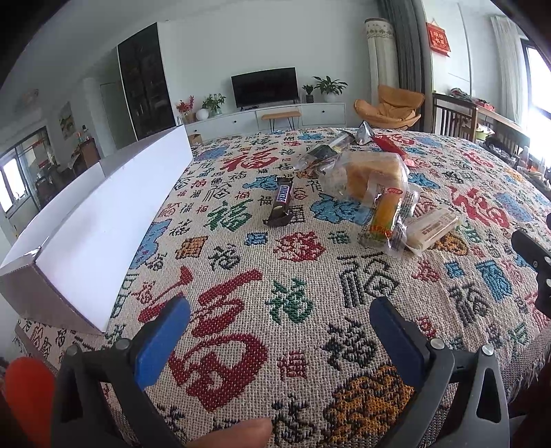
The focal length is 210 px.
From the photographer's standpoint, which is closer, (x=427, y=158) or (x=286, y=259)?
(x=286, y=259)

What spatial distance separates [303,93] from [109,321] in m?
3.080

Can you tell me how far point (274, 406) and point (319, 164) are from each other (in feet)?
1.042

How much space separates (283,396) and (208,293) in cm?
10.7

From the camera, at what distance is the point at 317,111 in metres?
2.405

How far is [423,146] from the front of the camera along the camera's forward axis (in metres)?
0.433

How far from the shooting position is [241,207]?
0.278m

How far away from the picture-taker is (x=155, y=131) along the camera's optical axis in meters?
2.577

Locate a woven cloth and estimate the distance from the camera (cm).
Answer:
(293, 310), 15.4 cm

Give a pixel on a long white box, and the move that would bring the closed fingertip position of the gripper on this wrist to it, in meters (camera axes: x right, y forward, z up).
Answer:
[103,220], offset (-0.188, 0.039, 0.052)

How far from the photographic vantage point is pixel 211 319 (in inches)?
6.05

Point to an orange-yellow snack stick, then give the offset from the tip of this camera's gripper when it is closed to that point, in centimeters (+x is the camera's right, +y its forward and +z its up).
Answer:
(385, 215), offset (10.3, 5.6, 5.6)

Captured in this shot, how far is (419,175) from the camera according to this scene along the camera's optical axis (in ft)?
0.992

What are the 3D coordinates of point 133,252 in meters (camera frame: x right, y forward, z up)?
(-0.185, 0.225, -0.019)

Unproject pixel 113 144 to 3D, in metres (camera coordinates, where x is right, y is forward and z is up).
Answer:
(-3.013, 2.728, 1.682)

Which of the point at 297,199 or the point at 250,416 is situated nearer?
the point at 250,416

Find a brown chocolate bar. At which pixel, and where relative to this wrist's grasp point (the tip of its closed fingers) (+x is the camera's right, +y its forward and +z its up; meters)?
(282, 200), offset (0.005, 0.113, 0.077)

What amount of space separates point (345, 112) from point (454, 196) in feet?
9.258

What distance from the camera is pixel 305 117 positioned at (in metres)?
2.457

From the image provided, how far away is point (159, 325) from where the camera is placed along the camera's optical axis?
3.01 inches

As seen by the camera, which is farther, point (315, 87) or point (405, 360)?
point (315, 87)
